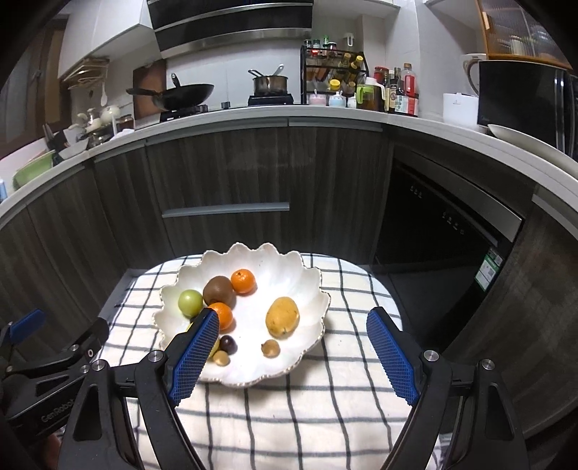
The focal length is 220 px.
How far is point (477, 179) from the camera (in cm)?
33.7
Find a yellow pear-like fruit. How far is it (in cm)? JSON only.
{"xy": [281, 319], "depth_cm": 33.3}
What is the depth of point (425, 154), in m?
0.528
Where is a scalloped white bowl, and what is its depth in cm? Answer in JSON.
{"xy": [280, 274], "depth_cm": 42.9}
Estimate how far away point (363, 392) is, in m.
0.261
